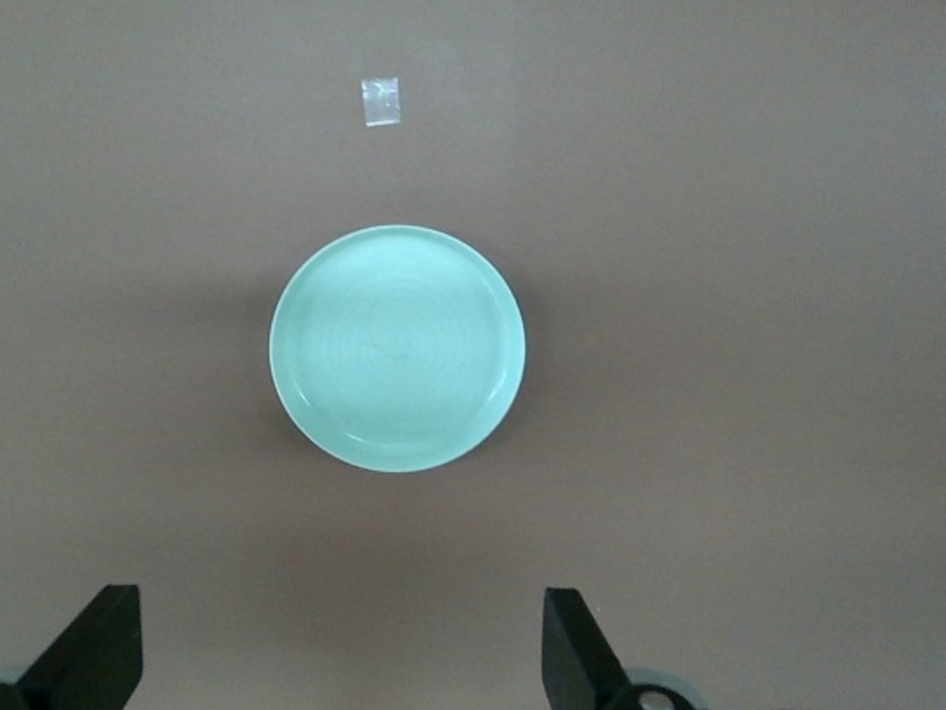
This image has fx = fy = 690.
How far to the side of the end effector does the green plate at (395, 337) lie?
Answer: 1.5 cm right
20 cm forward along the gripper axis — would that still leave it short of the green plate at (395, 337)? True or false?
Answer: true
